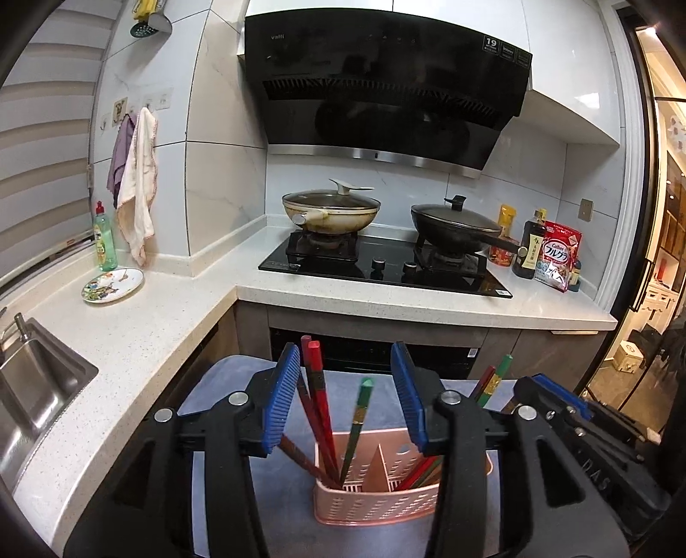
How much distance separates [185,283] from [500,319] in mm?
830

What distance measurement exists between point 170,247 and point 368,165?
0.82 metres

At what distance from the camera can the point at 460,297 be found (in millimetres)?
671

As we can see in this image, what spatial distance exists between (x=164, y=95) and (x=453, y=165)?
1.04m

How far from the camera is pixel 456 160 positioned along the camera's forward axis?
2.998 feet

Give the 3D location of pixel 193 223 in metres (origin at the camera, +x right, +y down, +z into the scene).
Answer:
(-0.400, -0.146, 0.608)

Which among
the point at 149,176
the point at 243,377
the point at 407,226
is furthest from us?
the point at 407,226

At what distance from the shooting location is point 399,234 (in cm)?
111.3

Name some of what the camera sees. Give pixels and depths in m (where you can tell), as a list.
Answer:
- black hob (386, 266): 0.805 m
- white counter (142, 344): 0.371 m
- patterned plate (112, 286)
- pink perforated utensil basket (377, 498): 0.161 m
- blue-grey cloth (373, 408)
- steel sink (34, 386)

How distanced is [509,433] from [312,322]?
23.92 inches

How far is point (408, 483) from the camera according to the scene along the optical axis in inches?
8.47

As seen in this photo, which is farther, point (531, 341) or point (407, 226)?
point (407, 226)

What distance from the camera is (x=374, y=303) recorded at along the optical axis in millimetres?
613

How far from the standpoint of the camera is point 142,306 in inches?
18.66

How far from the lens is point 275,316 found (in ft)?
2.17

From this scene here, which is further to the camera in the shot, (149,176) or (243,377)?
(149,176)

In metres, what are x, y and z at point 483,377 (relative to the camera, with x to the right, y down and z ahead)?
(0.134, 0.095, 0.214)

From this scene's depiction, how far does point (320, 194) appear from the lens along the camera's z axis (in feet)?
2.62
